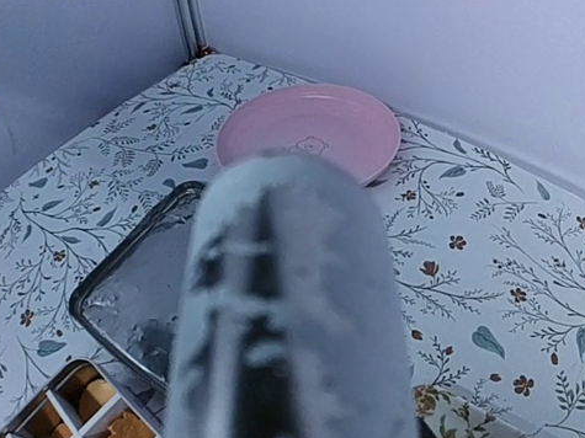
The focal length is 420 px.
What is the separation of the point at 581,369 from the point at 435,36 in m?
0.36

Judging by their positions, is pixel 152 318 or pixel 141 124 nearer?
pixel 152 318

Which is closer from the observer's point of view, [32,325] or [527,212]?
[32,325]

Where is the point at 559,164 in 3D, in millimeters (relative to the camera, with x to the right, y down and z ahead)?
(297, -62, 400)

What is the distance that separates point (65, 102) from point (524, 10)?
62.6cm

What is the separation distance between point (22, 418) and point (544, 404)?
1.227ft

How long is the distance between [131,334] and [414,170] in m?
0.32

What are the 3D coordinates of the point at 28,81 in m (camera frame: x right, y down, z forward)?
(-0.389, -0.199, 0.512)

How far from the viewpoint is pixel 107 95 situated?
0.63 m

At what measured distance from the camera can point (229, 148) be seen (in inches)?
18.14

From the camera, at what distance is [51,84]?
1.778ft

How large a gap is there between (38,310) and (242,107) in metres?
0.32

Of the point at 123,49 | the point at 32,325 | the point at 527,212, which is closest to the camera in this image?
the point at 32,325

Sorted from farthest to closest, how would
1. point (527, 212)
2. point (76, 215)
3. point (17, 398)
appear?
point (76, 215), point (527, 212), point (17, 398)

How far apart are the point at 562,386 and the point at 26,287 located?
49.4 cm

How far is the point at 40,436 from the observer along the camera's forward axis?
0.25 m

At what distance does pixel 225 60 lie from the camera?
0.64m

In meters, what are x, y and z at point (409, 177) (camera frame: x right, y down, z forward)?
(0.119, -0.042, 0.416)

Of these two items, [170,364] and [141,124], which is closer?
[170,364]

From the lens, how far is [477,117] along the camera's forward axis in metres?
0.44

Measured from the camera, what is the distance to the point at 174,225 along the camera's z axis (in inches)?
15.80

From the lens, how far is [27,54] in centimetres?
49.1

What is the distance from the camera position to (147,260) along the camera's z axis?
0.38 metres
